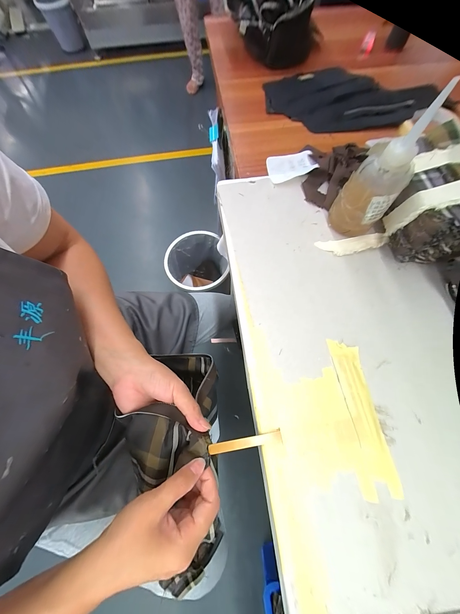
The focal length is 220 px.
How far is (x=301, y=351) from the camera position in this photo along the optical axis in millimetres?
279

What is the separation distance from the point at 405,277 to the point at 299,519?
33.1 centimetres

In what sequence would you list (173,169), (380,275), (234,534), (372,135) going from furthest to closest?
(173,169) → (234,534) → (372,135) → (380,275)

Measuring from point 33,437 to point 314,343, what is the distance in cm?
29.6

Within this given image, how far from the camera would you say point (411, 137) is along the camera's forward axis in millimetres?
236

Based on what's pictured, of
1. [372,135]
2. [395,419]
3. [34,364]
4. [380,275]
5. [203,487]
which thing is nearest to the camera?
[34,364]

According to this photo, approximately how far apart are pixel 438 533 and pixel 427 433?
0.286ft

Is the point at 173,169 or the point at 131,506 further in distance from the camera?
the point at 173,169

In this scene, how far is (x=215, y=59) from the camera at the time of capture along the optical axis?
48.9 centimetres

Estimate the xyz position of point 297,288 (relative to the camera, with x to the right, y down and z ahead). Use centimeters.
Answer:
(9.7, -2.7, 31.6)

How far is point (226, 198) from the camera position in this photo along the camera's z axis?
0.370 m

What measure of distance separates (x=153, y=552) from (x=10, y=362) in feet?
0.625

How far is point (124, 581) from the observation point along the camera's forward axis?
0.573 feet

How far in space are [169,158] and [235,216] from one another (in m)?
1.358

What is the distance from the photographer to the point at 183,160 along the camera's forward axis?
53.82 inches

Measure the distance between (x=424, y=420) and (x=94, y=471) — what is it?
45.7cm

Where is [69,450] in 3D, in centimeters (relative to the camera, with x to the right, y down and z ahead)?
(-18.5, 16.5, 25.3)

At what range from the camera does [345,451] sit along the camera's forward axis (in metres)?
0.238

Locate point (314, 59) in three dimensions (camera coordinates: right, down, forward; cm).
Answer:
(19.9, -58.2, 51.9)

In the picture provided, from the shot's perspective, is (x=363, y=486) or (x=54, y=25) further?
(x=54, y=25)

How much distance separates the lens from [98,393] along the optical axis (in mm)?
307

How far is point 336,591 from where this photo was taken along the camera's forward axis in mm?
199
